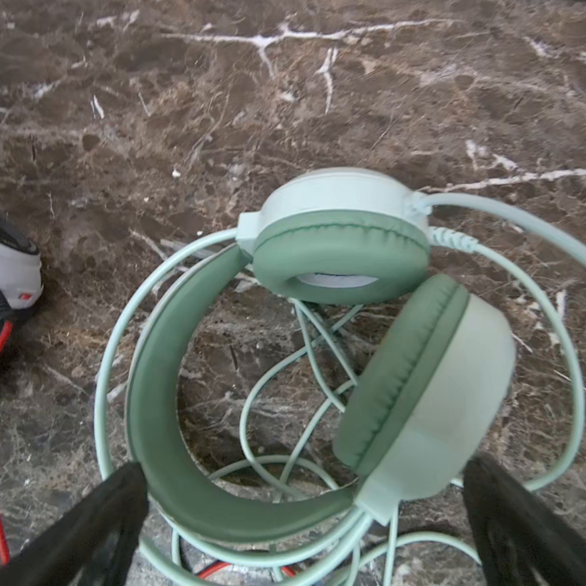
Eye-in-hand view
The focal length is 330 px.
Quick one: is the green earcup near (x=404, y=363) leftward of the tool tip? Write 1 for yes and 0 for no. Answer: 0
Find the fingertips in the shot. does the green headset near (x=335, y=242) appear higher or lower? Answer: higher
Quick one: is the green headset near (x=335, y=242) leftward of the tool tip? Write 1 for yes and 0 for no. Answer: 0
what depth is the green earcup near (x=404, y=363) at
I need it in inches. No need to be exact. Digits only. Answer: 5
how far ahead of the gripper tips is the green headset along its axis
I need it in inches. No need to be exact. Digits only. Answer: 3
